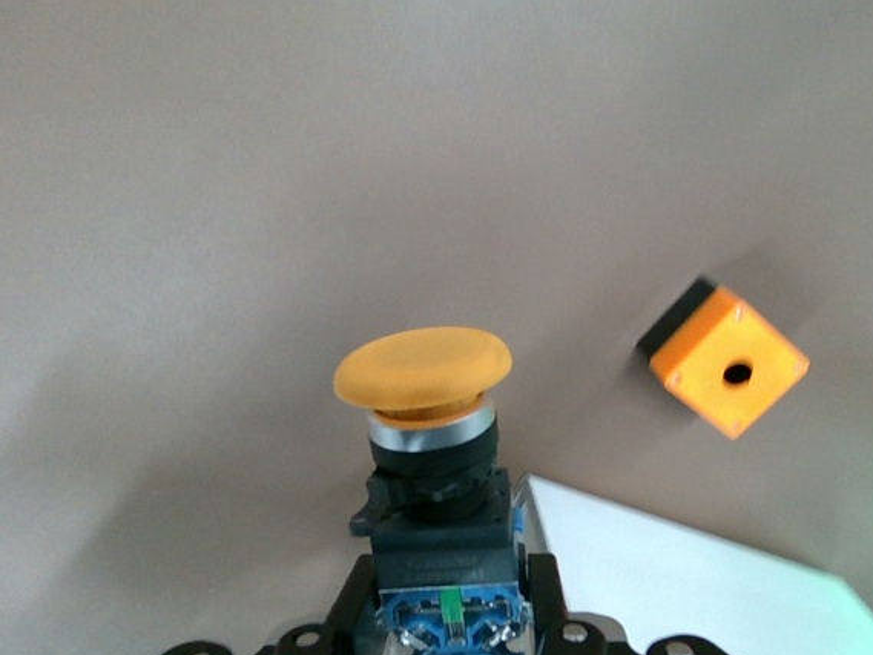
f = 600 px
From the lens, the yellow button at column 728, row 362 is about 40.2cm away.
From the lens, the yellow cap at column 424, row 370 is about 13.2cm away.
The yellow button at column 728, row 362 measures 8.7cm across.
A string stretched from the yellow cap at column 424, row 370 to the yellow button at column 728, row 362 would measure 32.1cm.
